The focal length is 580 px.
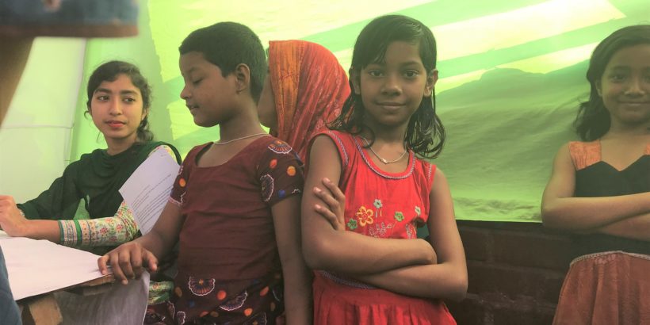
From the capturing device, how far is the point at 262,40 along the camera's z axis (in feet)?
5.33

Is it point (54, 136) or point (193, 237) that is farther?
point (54, 136)

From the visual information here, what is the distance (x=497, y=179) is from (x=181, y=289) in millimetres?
686

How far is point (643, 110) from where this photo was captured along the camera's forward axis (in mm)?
1047

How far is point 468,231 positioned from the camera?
1.34m

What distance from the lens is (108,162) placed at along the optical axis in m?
1.62

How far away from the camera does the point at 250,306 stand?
108cm

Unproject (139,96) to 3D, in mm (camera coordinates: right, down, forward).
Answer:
(-535, -191, 1678)

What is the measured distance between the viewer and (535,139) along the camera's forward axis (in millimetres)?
1187

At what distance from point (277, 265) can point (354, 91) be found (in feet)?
1.25

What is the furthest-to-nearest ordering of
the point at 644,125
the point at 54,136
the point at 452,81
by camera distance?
the point at 54,136
the point at 452,81
the point at 644,125

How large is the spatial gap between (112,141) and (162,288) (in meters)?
0.60

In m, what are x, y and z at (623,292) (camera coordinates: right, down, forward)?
(0.54, 0.24, 1.05)

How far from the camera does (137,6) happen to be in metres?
0.36

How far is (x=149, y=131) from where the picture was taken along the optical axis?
67.1 inches

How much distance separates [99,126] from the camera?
5.40 ft

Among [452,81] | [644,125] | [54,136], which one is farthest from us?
[54,136]

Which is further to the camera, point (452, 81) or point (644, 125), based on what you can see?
point (452, 81)

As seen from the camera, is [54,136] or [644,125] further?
[54,136]

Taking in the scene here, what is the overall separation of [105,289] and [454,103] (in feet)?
2.66

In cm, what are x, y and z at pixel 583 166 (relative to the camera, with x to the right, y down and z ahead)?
(49, 1, 111)

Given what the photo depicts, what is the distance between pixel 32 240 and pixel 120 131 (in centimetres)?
50

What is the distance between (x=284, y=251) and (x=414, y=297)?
0.83 feet
